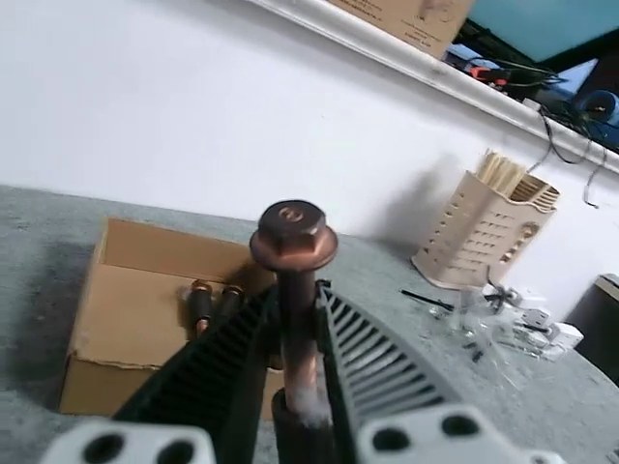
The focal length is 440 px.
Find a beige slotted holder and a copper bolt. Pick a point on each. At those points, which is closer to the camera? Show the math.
Beige slotted holder: pixel (482, 229), depth ≈ 55.3 cm
Copper bolt: pixel (293, 242), depth ≈ 11.1 cm
Comparison: 11.1 < 55.3
Closer: copper bolt
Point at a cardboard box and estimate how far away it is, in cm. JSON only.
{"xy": [130, 328], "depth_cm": 31.6}
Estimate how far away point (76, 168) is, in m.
0.45
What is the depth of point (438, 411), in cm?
7.8
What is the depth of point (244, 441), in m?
0.09
